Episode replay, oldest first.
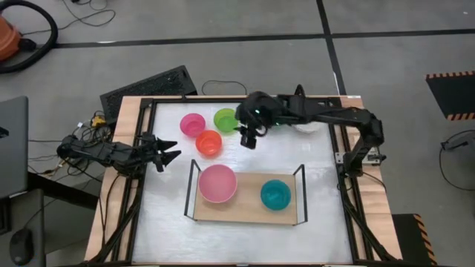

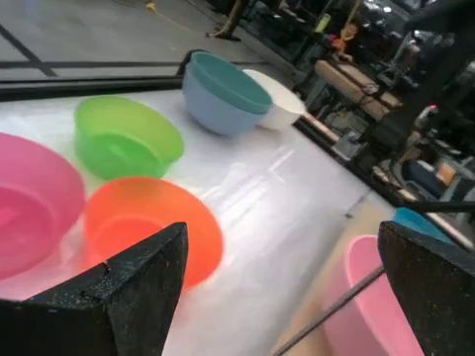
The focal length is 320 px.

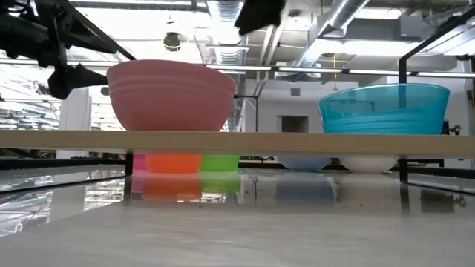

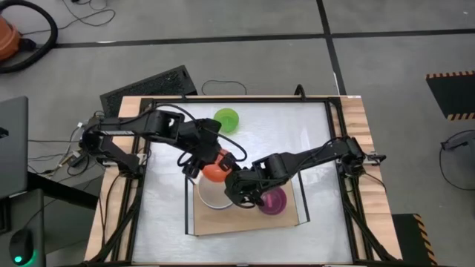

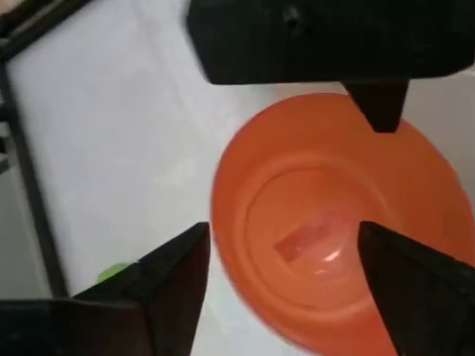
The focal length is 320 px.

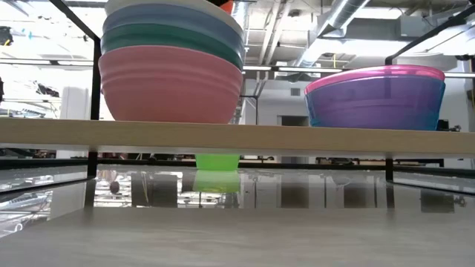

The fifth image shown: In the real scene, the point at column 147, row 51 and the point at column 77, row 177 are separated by 21 centimeters, point to point.
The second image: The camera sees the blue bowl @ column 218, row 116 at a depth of 48 centimeters.
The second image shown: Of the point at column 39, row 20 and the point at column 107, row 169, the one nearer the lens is the point at column 107, row 169.
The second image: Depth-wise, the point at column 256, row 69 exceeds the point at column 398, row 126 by 285 centimeters.
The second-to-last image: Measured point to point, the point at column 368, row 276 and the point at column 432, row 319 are 3 centimeters apart.
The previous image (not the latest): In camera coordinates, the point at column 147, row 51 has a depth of 47 centimeters.
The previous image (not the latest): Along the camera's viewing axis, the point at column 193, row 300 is 9 centimeters out.
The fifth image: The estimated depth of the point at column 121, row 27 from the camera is 49 centimeters.
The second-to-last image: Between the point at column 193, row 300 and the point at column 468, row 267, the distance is 7 centimeters.
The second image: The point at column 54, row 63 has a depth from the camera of 171 centimeters.
